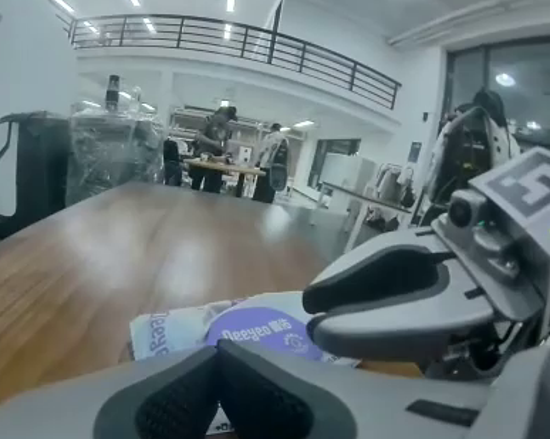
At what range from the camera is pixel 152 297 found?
0.690 feet

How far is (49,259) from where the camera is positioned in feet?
0.608

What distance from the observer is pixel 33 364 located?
0.077m

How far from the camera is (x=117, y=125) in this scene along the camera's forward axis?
3.042ft

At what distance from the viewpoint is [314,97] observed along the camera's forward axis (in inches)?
187.29

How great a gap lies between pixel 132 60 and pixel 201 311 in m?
5.253

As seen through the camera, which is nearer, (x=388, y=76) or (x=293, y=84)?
(x=293, y=84)

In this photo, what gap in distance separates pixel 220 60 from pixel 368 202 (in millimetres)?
3807

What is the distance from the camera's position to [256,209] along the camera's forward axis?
73.8 centimetres

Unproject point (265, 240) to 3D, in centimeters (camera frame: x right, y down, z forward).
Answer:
(-2.1, 4.8, 48.7)

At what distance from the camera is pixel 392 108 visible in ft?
18.933

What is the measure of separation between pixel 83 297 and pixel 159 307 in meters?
0.091

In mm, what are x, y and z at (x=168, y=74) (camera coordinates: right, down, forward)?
(-1956, -3008, 3574)

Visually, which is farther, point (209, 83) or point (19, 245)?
point (209, 83)

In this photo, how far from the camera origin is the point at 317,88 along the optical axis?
4.630 m

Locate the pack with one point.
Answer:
(172,330)

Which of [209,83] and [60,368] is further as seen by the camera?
[209,83]

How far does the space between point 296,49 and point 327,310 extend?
19.752 feet
